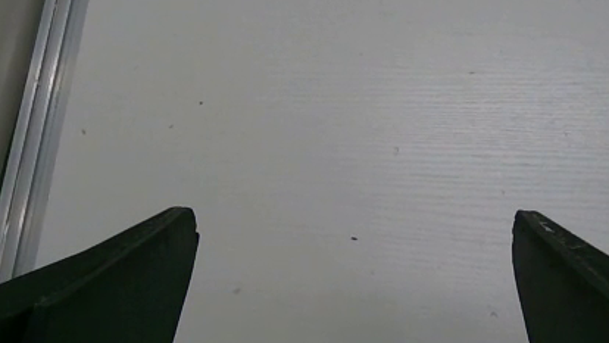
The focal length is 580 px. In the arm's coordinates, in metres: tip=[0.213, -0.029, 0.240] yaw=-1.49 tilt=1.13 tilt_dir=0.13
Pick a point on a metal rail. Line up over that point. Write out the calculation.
Metal rail: pixel (52, 78)
Going straight down, the gripper lands at: (401, 271)
Gap right in the image ≈ -0.287 m
Gap up in the image ≈ 0.155 m
Image right, in the arm's axes = (cos(yaw), sin(yaw)) = (cos(-1.49), sin(-1.49)) = (0.081, -0.997)
Image up, in the arm's axes = (-sin(yaw), cos(yaw)) = (0.997, 0.081)
Move = gap right · image right + gap up · image up = -0.287 · (0.081, -0.997) + 0.155 · (0.997, 0.081) = (0.131, 0.299) m
New position = tip + move = (0.213, -0.029) + (0.131, 0.299) = (0.344, 0.270) m
Distance to move = √(0.131² + 0.299²) = 0.326 m
Lined up to begin with (within 0.02 m)? 0.326 ≥ 0.02, so no
